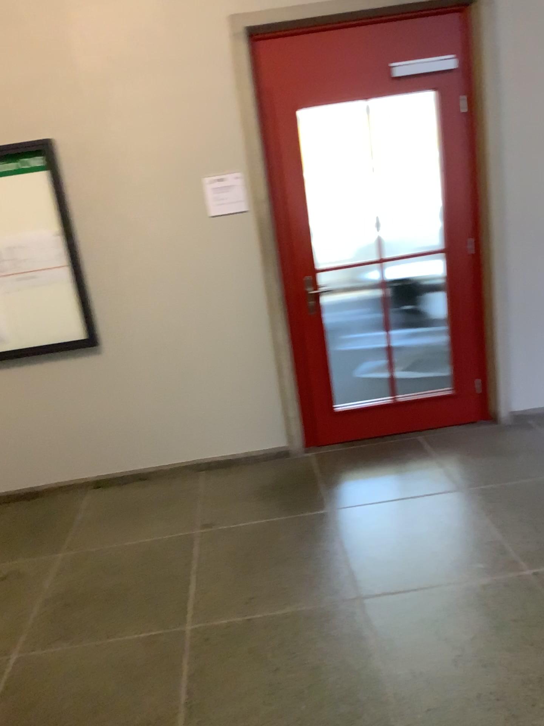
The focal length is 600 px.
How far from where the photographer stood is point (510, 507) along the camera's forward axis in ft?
9.23

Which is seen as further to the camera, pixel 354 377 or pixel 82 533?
pixel 354 377

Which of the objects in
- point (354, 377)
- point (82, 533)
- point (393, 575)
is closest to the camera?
point (393, 575)

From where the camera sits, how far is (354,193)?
3.40m

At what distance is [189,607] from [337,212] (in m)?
2.20

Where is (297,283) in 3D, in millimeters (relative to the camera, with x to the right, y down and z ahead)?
(157, -417, 3504)

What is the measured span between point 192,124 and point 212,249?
667 millimetres

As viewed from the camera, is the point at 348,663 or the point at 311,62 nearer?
the point at 348,663

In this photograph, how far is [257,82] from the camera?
324 cm

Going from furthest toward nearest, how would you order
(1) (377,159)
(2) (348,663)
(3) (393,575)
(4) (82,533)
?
(1) (377,159) → (4) (82,533) → (3) (393,575) → (2) (348,663)

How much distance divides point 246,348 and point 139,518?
112 centimetres

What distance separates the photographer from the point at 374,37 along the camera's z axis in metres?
3.22

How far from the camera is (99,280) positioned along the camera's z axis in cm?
339

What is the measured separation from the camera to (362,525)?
9.40ft

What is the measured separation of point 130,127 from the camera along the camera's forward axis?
3195 millimetres

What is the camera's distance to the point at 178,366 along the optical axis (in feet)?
11.6

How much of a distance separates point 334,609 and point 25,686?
1.15 m

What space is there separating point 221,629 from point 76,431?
1721 millimetres

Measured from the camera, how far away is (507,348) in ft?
11.9

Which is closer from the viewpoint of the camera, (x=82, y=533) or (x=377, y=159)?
(x=82, y=533)

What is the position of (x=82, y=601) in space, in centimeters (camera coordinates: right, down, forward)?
(-81, 106, 258)

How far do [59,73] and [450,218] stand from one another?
226cm

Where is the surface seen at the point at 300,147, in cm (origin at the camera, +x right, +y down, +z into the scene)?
(16, -115, 332)
